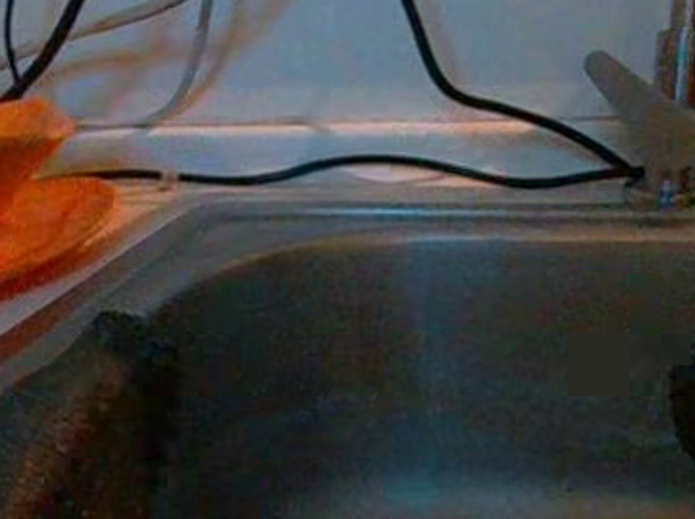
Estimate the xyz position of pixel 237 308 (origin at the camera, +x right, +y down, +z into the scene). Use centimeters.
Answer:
(-5.2, 2.3, 37.3)

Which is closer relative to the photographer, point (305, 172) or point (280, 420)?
point (280, 420)

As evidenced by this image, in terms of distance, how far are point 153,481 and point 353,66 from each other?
1.388ft

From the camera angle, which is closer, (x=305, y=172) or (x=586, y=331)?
(x=586, y=331)

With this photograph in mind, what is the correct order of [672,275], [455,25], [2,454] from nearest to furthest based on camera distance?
[2,454], [672,275], [455,25]

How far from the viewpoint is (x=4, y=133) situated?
417 millimetres

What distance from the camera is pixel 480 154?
0.476m

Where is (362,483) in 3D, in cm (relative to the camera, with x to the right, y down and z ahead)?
(0.8, 12.4, 42.4)

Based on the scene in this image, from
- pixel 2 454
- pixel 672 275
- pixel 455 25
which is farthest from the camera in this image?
pixel 455 25

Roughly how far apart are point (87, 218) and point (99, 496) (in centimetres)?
33.4

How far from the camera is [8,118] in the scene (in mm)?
422

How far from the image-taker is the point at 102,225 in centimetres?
39.0

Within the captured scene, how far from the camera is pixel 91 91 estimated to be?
51.8 cm

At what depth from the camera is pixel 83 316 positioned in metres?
0.307

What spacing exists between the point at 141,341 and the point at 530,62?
0.412 meters

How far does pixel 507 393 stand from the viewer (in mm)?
417

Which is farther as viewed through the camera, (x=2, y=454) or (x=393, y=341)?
(x=393, y=341)

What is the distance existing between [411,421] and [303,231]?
119 millimetres

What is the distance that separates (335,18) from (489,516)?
0.306 m

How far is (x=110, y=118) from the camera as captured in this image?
0.525 m

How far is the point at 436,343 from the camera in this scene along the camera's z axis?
415 mm

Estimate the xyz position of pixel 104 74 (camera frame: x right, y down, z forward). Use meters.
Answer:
(-0.156, -0.119, 0.512)

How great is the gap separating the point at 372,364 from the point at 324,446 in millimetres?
52
